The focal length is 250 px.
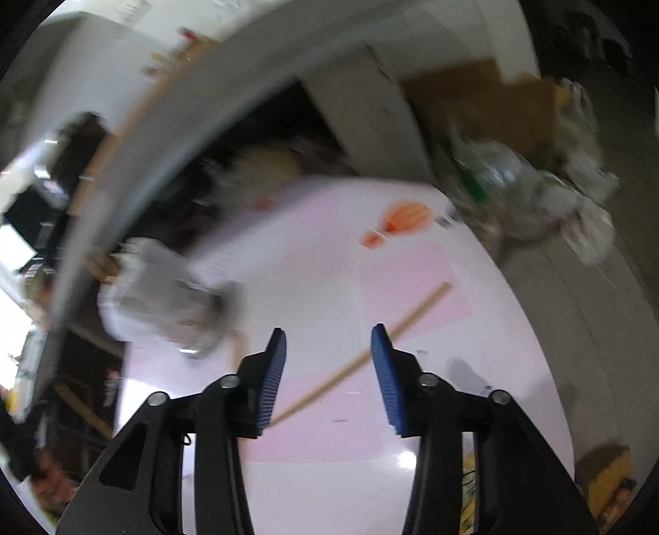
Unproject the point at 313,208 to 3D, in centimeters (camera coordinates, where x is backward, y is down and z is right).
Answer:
(-40.2, -10.3, -2.2)

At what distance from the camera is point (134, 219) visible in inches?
16.39

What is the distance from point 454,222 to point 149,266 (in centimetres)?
36.3

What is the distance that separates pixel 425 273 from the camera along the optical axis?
23.9 centimetres

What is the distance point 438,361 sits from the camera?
0.610 feet

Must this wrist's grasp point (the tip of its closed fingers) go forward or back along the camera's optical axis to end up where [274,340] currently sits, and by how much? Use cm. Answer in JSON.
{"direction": "back", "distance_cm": 2.2}

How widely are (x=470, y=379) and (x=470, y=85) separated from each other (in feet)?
3.182

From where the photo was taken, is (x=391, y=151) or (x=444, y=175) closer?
(x=391, y=151)

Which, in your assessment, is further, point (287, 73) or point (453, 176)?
point (453, 176)

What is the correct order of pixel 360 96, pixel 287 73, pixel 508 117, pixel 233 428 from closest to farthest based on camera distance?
pixel 233 428 < pixel 287 73 < pixel 360 96 < pixel 508 117

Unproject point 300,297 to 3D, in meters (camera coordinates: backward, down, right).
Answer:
(-0.308, 0.031, -0.032)

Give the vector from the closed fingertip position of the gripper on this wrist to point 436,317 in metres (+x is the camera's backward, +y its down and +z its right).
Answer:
(-0.080, 0.004, 0.097)

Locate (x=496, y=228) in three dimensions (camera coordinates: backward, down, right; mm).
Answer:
(-513, -107, 414)

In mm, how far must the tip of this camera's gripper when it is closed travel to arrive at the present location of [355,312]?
131

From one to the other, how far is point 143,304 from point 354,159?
0.387 metres

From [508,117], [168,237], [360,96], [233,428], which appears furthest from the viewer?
[168,237]

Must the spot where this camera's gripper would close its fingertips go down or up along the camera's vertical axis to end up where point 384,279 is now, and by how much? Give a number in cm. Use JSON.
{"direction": "up", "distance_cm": 2.8}

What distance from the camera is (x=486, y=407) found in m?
0.062

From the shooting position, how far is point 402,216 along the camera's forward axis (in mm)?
296

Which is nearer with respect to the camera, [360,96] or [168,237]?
[360,96]

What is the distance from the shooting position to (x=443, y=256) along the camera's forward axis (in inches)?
9.40

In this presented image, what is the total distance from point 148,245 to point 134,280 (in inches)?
2.19

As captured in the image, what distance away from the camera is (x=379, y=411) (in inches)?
7.40

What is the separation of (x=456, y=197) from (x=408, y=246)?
12.65 inches

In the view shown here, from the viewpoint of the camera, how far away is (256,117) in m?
0.691

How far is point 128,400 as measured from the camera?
15.89 inches

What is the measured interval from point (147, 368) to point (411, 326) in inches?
20.93
